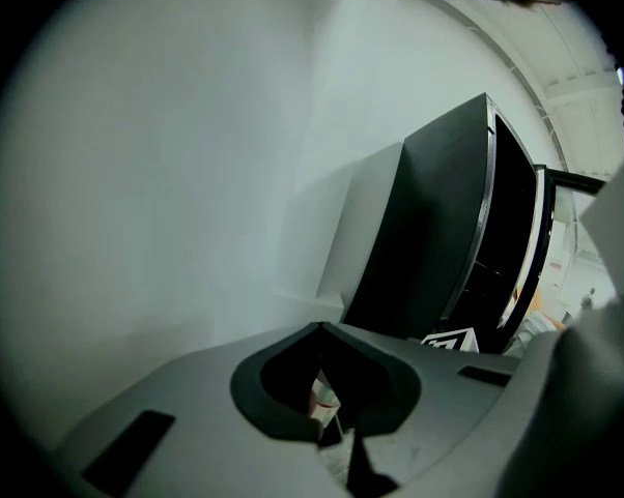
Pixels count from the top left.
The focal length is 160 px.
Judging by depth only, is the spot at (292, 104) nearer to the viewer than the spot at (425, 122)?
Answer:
yes
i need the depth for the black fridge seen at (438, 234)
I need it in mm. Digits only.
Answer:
285
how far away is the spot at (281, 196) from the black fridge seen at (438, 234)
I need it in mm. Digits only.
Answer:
398
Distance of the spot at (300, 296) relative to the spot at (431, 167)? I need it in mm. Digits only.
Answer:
548
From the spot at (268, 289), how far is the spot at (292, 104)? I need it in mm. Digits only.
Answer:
536
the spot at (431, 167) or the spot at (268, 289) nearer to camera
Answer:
spot at (431, 167)
